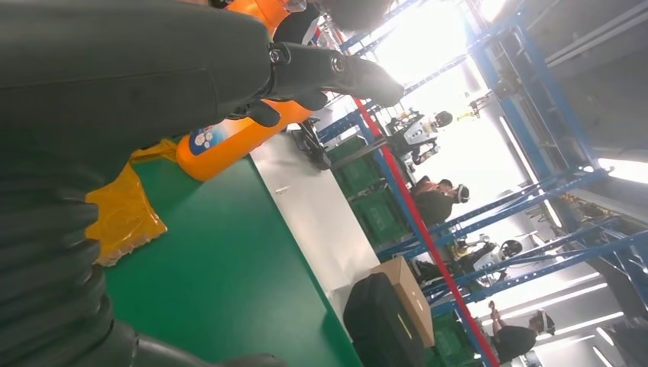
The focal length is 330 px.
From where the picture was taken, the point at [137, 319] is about 13.8 inches away.
